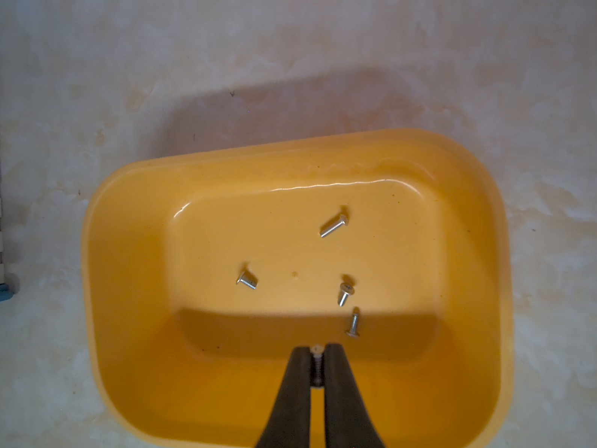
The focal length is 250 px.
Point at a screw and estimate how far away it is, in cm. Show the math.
Pixel: (341, 221)
Endpoints: (322, 237), (346, 216)
Apparent size = sqrt((346 - 322)^2 + (237 - 216)^2) = 32 px
Physical size ≈ 2.4 cm
Distance = focal length * physical size / apparent size = 250 * 2.4 / 32 = 18.8 cm
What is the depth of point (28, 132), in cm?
24.9
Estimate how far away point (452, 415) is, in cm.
14.2
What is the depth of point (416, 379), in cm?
17.6
